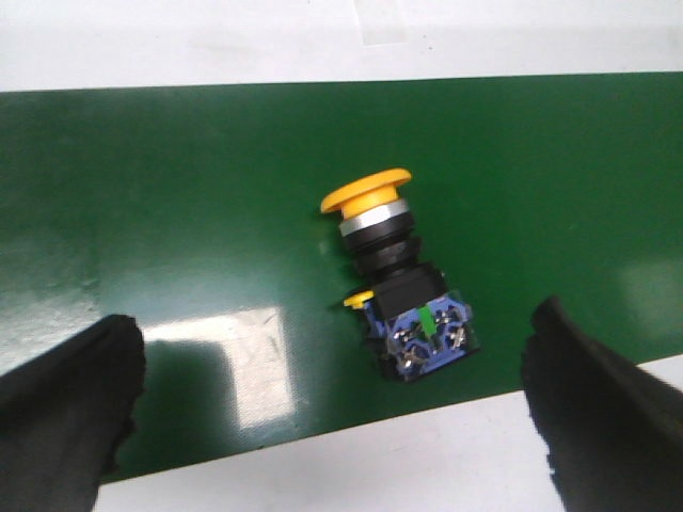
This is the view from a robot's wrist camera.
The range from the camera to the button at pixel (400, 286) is 0.200 m.
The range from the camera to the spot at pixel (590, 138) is 0.277 m.
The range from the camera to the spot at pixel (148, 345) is 0.199 m.
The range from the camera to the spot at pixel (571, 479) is 0.084 m.
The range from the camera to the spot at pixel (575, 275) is 0.255 m.
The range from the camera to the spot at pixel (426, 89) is 0.258 m.
